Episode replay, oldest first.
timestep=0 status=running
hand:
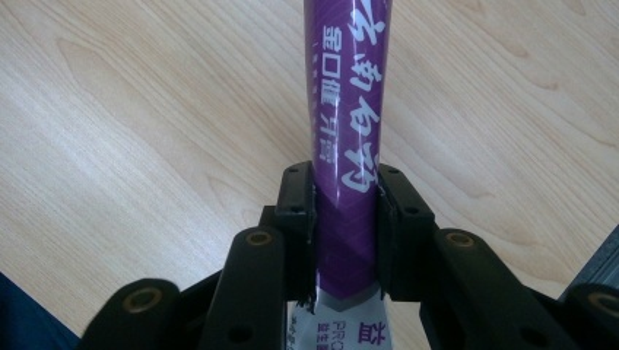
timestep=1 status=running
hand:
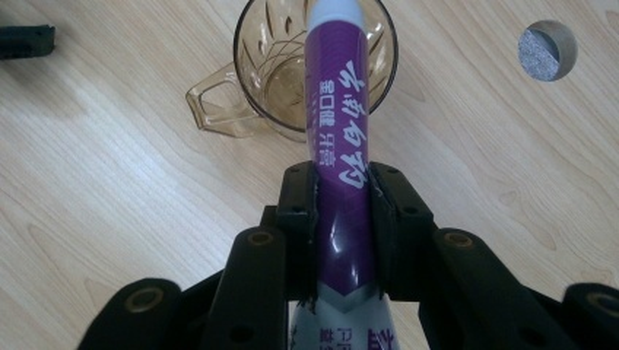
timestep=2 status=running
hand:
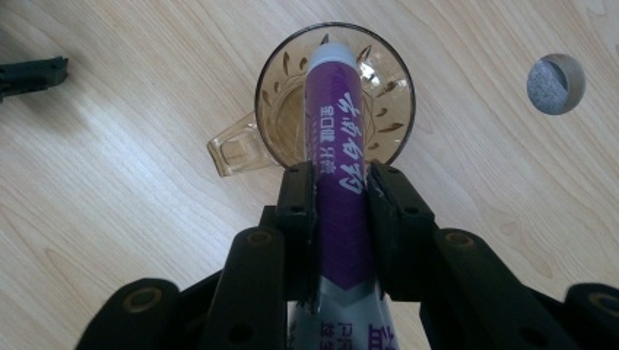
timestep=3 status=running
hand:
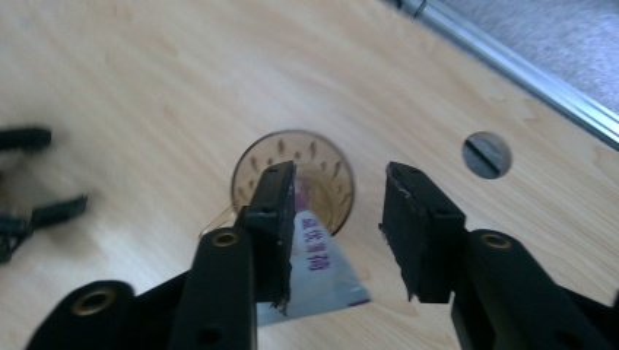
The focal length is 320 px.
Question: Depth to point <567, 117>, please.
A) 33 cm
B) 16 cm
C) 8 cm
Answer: A)

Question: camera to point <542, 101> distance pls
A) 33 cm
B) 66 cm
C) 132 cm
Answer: A)

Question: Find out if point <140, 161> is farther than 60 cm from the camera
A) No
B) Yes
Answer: A)

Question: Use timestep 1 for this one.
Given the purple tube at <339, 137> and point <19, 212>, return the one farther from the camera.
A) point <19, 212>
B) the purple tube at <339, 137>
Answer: A)

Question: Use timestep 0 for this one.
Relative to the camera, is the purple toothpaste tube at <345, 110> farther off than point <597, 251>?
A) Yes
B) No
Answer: B)

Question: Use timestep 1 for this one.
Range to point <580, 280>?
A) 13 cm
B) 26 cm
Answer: B)

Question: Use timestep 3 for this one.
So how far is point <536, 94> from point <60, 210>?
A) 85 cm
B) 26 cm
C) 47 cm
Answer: C)

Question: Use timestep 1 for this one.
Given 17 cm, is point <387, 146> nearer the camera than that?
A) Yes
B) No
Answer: B)

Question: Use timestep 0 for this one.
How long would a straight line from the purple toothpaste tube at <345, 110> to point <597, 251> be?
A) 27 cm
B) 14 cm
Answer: A)

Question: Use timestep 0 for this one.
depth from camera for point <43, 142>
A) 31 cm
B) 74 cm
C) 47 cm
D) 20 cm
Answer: D)

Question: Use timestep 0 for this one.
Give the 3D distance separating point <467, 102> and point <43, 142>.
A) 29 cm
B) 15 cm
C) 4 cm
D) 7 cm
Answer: A)

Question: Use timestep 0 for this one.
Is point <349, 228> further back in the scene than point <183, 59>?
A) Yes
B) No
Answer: B)

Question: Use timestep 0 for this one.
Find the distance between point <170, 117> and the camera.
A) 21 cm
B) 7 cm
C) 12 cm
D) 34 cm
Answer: A)

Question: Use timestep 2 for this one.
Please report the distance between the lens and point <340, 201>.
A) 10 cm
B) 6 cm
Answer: A)

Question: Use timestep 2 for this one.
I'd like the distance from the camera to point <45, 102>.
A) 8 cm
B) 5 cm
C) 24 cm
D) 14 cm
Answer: C)

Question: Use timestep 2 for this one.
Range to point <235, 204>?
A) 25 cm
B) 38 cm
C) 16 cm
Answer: A)

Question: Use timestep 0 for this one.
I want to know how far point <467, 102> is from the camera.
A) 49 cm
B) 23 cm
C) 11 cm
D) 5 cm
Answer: B)

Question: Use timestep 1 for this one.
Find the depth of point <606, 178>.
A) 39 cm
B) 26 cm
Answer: B)

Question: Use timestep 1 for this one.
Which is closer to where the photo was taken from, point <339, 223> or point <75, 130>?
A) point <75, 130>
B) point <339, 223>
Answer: B)

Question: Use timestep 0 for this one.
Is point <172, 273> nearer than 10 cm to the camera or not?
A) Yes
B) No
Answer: B)

